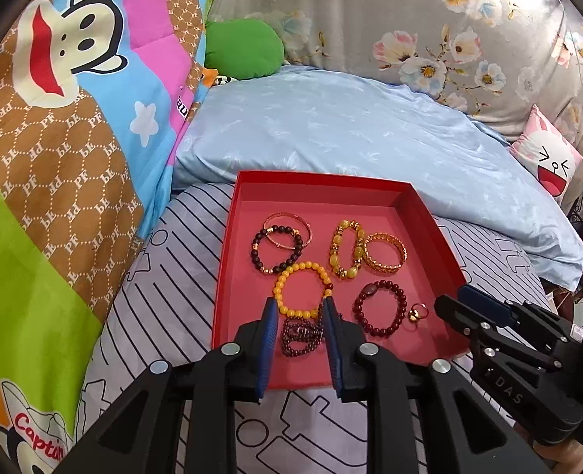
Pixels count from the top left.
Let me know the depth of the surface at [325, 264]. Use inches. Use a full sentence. The surface at [325, 264] appears at a camera distance of 10.3 in.
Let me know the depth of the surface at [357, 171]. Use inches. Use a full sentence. The surface at [357, 171] appears at a camera distance of 13.1 in.
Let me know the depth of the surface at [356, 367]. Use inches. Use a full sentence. The surface at [356, 367] appears at a camera distance of 2.8 in.
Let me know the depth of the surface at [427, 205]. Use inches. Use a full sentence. The surface at [427, 205] appears at a camera distance of 13.2 in.
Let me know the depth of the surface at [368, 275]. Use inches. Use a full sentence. The surface at [368, 275] appears at a camera distance of 10.1 in.
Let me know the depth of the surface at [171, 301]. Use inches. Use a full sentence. The surface at [171, 301] appears at a camera distance of 8.4 in.
